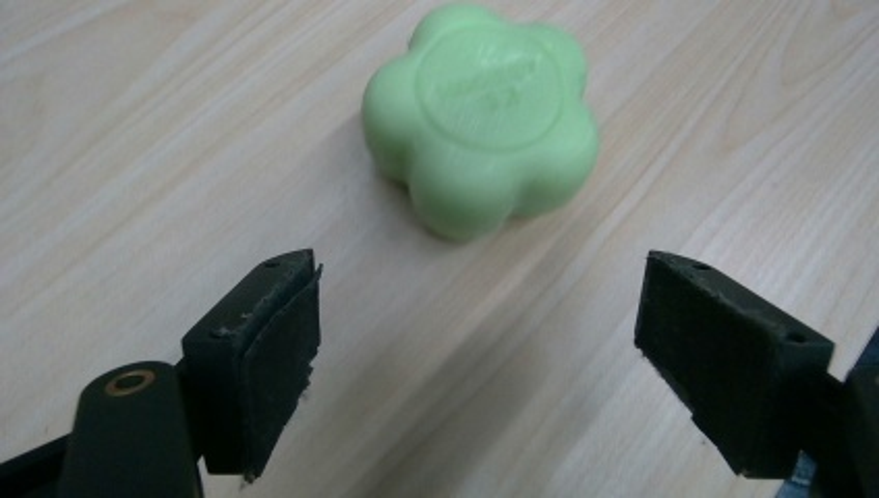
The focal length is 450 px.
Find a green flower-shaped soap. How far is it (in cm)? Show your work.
Pixel: (479, 129)
Opposite edges: (371, 153), (586, 76)
Size in the image = sqrt((586 - 371)^2 + (153 - 76)^2) = 228 px
Actual size ≈ 6.2 cm
Distance from the camera = focal length * actual size / size in the image = 450 * 6.2 / 228 = 12.2 cm
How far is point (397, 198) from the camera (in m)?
0.144
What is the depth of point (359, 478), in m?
0.121
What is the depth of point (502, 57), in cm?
11.7
